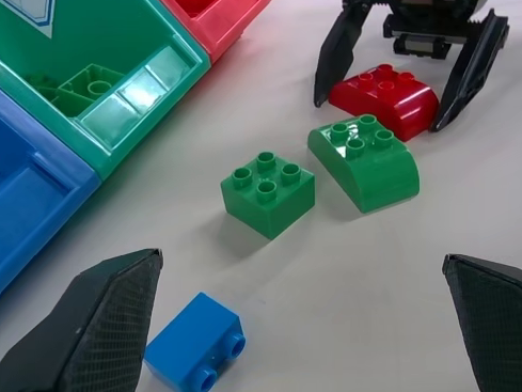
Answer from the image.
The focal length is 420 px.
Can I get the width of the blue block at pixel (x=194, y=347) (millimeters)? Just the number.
33
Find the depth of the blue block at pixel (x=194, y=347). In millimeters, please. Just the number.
142
